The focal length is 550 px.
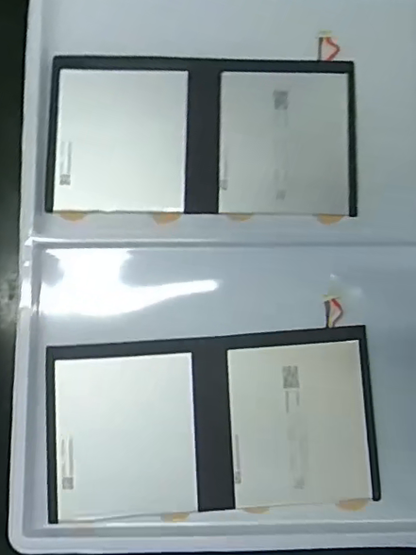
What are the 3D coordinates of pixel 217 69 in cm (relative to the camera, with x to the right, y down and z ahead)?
(0.6, -12.1, 31.6)

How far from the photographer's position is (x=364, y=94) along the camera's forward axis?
31.3 centimetres

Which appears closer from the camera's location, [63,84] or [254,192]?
[254,192]

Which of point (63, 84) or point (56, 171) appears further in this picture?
point (63, 84)

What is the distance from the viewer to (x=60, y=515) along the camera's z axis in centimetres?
30.0

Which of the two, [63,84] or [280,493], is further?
[63,84]

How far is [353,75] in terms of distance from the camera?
314 mm

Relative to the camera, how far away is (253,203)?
311mm

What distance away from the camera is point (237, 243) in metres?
0.314

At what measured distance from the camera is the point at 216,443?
30.2cm

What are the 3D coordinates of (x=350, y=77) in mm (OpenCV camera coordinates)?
(83, -116, 314)

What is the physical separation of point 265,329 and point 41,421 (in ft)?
0.429

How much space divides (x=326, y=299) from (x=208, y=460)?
108mm

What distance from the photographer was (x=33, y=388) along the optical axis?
0.305 meters

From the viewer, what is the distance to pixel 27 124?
31.8 centimetres

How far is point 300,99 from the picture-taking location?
12.32 inches

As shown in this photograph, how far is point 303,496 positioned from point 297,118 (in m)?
0.208

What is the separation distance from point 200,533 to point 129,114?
25.4 cm

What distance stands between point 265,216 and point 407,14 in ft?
0.461

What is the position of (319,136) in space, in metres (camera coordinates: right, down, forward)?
(0.064, -0.080, 0.309)

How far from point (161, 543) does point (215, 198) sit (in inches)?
7.43
